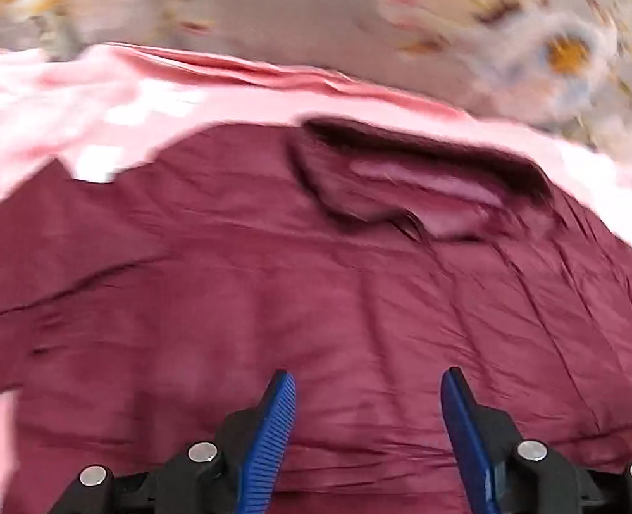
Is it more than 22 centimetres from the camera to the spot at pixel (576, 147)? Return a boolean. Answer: True
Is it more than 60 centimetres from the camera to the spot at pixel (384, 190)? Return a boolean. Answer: False
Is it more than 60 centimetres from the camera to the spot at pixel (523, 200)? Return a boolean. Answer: False
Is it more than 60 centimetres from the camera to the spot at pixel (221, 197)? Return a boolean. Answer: False
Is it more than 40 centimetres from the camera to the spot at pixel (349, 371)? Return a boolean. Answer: False
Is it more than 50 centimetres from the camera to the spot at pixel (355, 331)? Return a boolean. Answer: False
